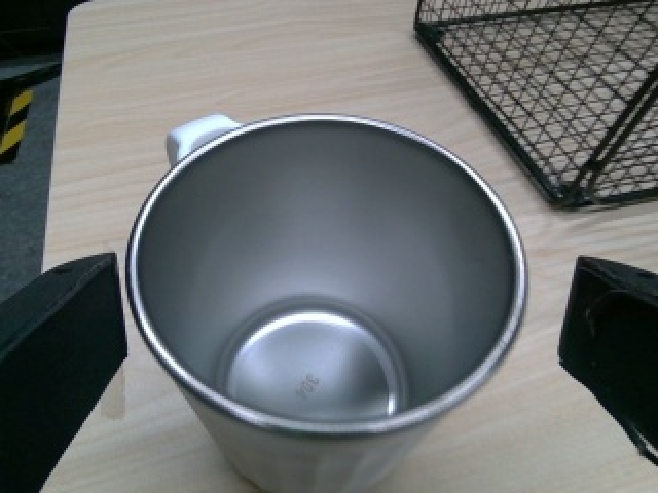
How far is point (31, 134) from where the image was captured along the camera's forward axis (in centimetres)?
120.2

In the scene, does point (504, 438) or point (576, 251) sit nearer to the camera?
point (504, 438)

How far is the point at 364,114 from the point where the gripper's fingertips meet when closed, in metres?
0.203

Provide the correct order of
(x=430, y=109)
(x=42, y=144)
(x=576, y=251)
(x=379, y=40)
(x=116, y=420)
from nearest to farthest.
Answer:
(x=116, y=420)
(x=576, y=251)
(x=430, y=109)
(x=379, y=40)
(x=42, y=144)

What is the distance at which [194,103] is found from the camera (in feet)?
0.960

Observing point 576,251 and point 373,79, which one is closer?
point 576,251

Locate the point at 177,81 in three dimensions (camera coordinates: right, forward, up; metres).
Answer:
(-0.107, 0.309, 0.117)

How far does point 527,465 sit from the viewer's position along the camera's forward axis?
0.540ft

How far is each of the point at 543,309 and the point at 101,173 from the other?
24.2 cm

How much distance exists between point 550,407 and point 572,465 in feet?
0.068

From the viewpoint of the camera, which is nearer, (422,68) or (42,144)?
(422,68)

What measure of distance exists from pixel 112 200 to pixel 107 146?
48 millimetres

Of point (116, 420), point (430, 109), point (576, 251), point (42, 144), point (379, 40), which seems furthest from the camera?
point (42, 144)

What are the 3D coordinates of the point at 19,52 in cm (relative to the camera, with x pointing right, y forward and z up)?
(-96.4, 132.5, 60.6)

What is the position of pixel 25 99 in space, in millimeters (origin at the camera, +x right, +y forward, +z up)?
(-926, 1300, 449)

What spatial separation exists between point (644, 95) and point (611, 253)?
0.078m

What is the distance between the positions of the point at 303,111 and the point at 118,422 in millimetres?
210

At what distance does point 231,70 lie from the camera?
0.318 meters

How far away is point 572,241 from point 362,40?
0.727ft

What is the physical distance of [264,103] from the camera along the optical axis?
0.295 m

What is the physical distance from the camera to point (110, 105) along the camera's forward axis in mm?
288

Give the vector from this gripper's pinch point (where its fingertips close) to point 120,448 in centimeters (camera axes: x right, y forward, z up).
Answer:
(-7.9, 4.4, -6.7)

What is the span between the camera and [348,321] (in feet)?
0.495

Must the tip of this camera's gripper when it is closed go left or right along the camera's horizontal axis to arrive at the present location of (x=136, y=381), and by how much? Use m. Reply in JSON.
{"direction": "left", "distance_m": 0.080}

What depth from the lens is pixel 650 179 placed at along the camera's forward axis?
0.846 ft

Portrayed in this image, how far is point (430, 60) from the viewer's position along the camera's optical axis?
33.6 cm

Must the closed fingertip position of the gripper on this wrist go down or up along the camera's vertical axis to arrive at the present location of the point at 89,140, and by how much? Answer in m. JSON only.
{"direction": "up", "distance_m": 0.073}
